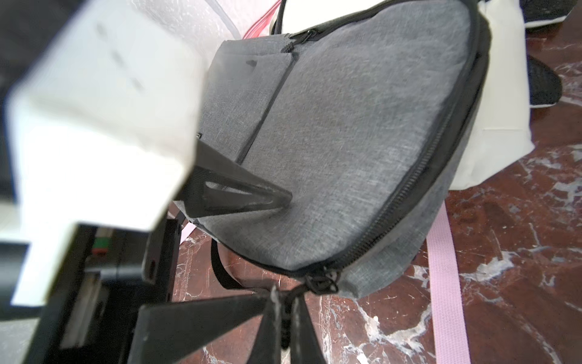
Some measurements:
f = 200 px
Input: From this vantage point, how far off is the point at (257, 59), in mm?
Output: 312 millimetres
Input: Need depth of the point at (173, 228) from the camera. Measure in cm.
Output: 13.0 centimetres
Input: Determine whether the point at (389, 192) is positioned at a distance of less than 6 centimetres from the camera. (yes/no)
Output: no
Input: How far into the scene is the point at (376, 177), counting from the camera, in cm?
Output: 11.2 centimetres
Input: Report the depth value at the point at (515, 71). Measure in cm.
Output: 18.1 centimetres
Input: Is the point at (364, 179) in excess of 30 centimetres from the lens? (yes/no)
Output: no
